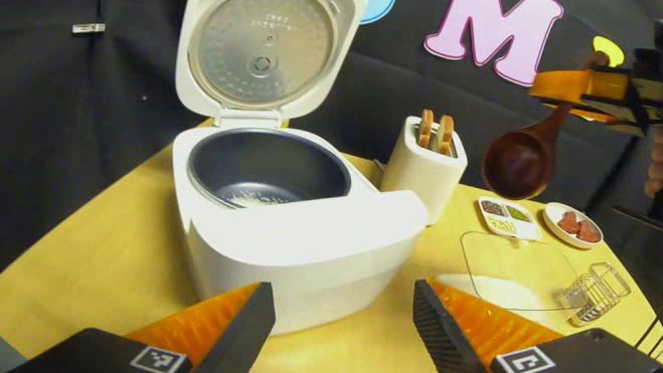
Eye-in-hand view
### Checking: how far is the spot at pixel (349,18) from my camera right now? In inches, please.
15.5 in.

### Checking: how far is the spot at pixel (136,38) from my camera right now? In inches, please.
26.5 in.

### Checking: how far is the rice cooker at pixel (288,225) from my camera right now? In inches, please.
9.8 in.

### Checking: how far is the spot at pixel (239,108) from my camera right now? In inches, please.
17.4 in.

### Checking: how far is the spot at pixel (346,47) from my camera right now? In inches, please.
17.0 in.

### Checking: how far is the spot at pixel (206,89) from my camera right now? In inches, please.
15.6 in.

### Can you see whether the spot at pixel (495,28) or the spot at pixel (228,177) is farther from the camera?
The spot at pixel (495,28).

